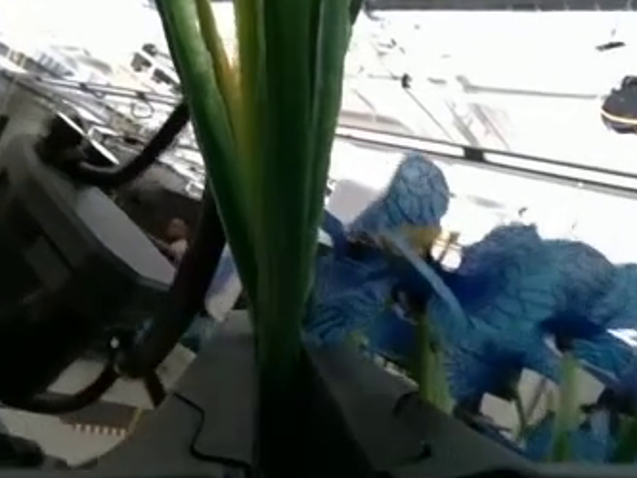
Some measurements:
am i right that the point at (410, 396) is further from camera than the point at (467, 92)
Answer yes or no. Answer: no
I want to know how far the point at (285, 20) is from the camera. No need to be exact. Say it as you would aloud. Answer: three inches
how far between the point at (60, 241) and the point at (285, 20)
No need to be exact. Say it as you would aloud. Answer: five inches
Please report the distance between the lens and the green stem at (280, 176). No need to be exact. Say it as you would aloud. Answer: three inches
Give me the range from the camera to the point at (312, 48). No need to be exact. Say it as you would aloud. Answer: three inches
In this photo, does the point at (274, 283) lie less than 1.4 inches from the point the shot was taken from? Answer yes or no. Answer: no
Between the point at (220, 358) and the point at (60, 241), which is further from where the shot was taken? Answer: the point at (60, 241)
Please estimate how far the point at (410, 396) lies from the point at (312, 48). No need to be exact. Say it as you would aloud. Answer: two inches
